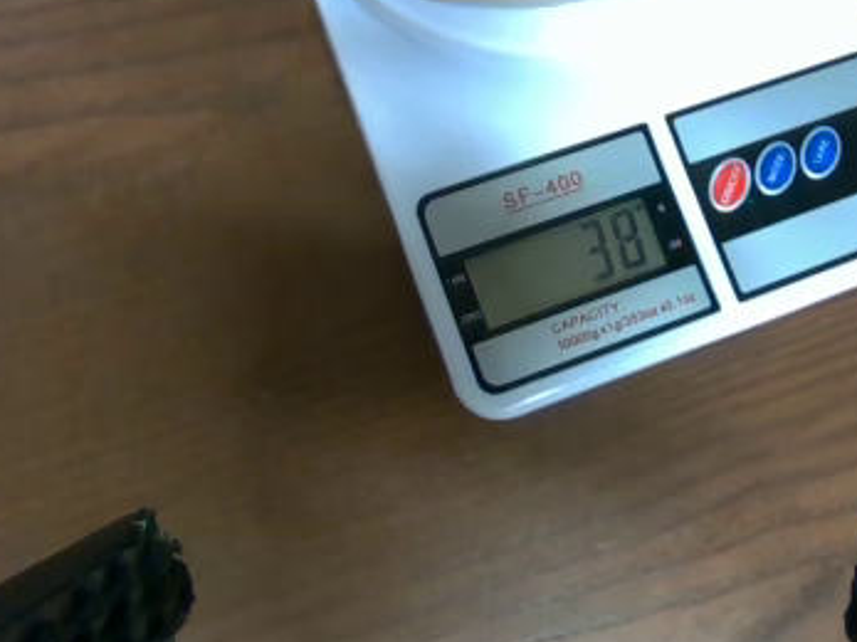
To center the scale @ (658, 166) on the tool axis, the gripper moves 4 centimeters right and 1 centimeter up.
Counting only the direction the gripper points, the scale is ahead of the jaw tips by 14 centimeters.
